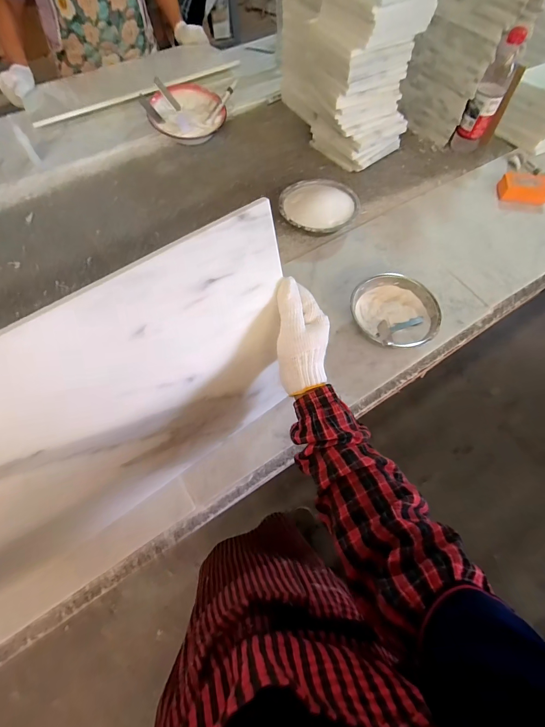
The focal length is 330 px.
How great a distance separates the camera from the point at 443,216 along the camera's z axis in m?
0.702

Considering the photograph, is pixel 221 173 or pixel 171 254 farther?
pixel 221 173

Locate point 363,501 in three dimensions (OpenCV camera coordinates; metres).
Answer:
(0.090, 0.136, 0.321)

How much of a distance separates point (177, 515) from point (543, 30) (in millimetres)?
1471

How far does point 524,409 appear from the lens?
1.420 metres

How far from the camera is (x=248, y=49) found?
1.096 metres

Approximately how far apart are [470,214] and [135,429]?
0.790 metres

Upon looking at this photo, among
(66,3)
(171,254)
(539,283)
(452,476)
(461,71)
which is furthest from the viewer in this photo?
(452,476)

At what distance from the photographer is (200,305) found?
0.333 meters

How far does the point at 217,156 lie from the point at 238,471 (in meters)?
0.758

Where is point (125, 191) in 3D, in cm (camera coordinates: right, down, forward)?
(-34.6, -40.3, 76.5)

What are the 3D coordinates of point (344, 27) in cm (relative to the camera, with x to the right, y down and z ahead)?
(13.4, -62.2, 60.4)

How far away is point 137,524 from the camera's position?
0.449 meters

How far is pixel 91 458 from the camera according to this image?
0.368 m

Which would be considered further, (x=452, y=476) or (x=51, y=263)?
(x=452, y=476)

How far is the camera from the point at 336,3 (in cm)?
60.6

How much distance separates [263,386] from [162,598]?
3.314 ft

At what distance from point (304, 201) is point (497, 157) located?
0.530 metres

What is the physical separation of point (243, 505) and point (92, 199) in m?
1.061

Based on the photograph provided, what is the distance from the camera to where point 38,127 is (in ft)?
2.695

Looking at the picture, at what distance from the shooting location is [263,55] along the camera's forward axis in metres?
1.077

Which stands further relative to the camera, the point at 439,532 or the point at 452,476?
the point at 452,476

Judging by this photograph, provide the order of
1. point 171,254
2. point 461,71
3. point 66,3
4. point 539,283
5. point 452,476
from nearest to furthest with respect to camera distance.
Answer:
point 171,254
point 539,283
point 461,71
point 66,3
point 452,476
